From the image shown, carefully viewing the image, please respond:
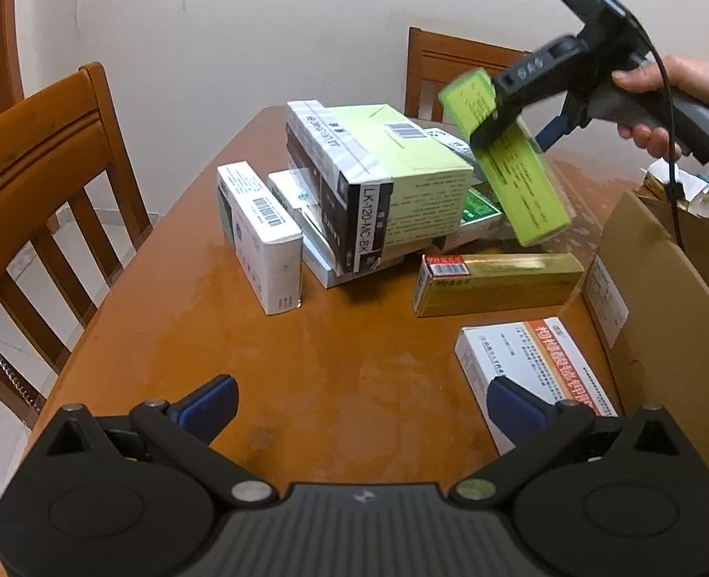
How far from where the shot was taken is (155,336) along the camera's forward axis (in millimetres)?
226

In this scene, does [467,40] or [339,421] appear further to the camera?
[467,40]

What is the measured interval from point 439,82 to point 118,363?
3.676 ft

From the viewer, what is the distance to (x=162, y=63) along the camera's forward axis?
951 millimetres

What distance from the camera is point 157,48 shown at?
0.913 m

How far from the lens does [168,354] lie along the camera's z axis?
0.714 ft

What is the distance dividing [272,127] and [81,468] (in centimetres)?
52.0

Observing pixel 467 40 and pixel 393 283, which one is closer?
pixel 393 283

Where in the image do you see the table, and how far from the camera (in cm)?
(317, 353), 23.4 cm

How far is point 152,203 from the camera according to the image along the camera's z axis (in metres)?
1.309

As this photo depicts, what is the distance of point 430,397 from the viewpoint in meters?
0.218

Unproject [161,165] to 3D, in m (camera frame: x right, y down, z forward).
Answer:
(-0.696, -0.438, 1.202)

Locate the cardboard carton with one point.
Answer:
[675, 312]

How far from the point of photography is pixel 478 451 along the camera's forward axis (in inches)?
7.61

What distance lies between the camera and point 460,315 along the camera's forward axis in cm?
26.9

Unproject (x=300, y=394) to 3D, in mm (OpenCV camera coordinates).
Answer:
(-31, 60, 211)

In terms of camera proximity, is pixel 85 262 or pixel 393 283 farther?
pixel 85 262

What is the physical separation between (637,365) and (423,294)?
15.5 cm

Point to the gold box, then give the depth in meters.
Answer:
(496,281), 0.251 meters

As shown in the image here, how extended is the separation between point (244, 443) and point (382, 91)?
1126 millimetres
